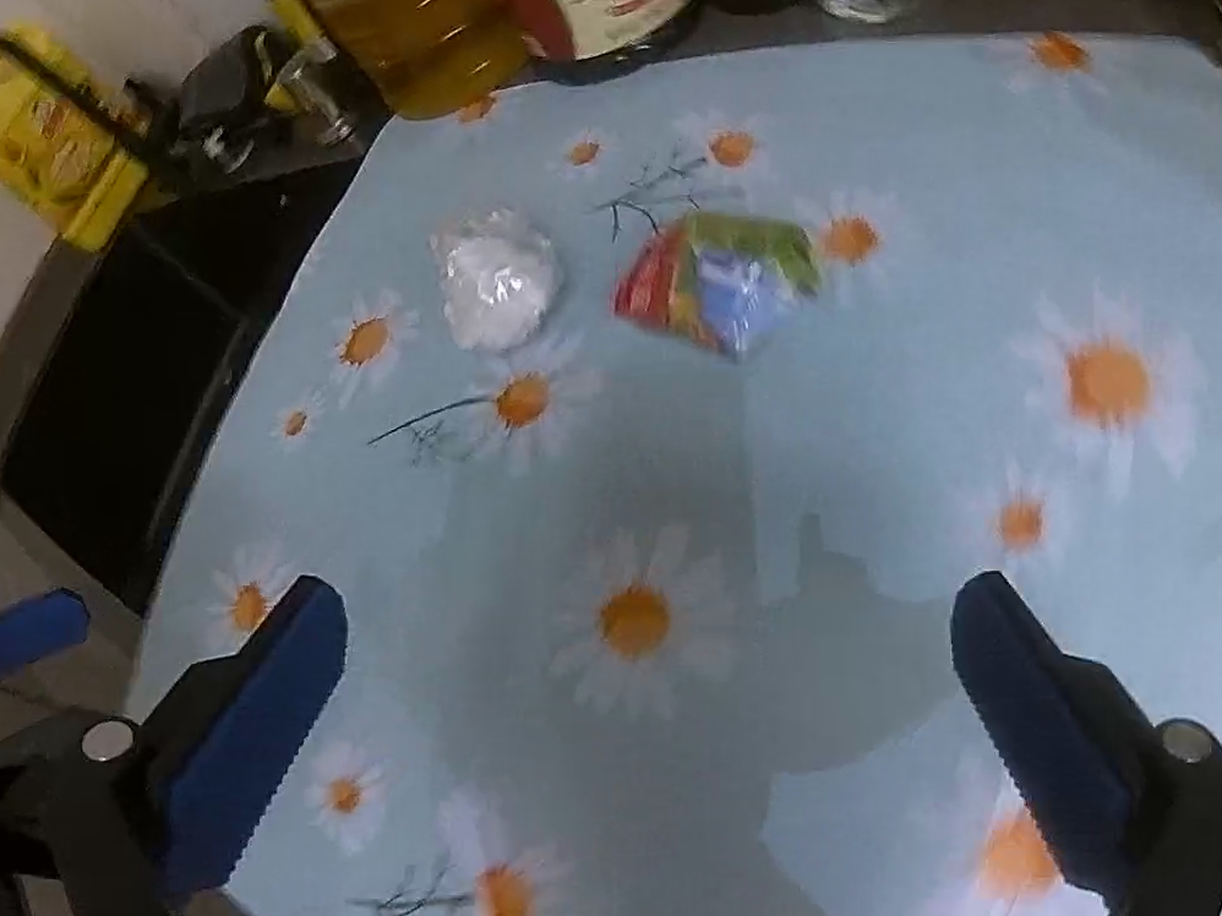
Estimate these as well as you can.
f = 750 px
[request] With x increasing rightward in the image, would sorting the list [the wrapper, the wad] by ascending x leave it unchanged?
(A) no
(B) yes
[reply] (A)
[request] If this photo were rotated 90 degrees counterclockwise, would the wad be below or above the wrapper?
(A) above
(B) below
[reply] (B)
